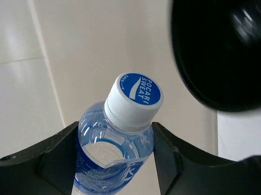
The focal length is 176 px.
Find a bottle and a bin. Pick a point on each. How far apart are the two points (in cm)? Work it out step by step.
Bottle: at (117, 144), depth ≈ 11.1 cm
Bin: at (224, 55), depth ≈ 31.7 cm
Offset in the image plane ≈ 21.9 cm
Depth offset = 31.7 - 11.1 = 20.6 cm
Total distance = sqrt(offset in the image plane^2 + depth offset^2) = sqrt(21.9^2 + 20.6^2) = 30.1 cm
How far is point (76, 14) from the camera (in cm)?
49.7
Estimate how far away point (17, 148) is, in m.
0.562
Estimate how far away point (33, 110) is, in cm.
54.5
